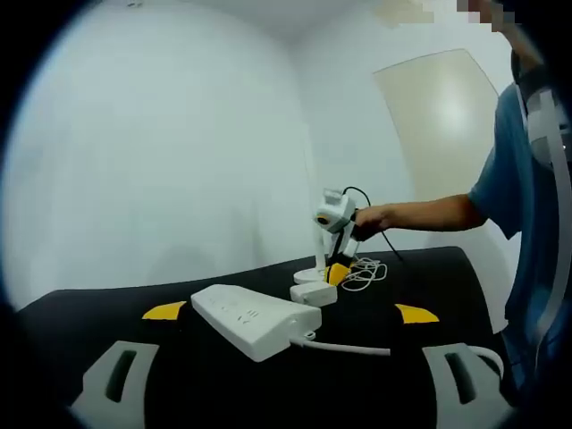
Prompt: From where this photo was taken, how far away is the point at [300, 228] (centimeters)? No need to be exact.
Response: 92

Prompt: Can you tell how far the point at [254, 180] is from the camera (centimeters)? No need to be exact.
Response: 76

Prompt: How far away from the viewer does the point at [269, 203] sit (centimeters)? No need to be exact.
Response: 80

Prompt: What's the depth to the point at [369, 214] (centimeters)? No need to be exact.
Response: 35

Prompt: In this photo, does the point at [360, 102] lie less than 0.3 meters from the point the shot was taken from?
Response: no

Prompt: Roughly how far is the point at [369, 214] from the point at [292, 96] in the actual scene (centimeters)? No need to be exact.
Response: 101

